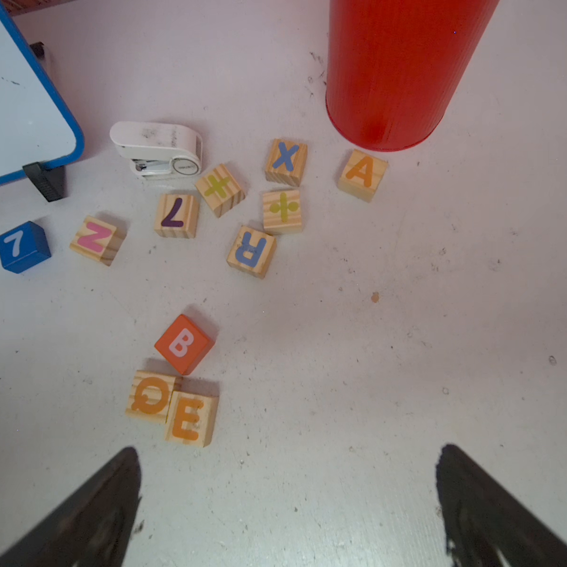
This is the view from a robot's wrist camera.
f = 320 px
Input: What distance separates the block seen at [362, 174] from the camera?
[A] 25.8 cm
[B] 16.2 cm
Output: A
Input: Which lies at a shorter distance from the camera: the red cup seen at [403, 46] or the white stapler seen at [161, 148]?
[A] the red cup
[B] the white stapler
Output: A
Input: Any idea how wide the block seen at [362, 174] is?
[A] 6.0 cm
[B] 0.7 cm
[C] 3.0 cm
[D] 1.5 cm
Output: C
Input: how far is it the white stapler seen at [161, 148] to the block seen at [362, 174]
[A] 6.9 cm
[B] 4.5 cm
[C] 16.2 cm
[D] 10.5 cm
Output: C
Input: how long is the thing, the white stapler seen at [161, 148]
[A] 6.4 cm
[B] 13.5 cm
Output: A
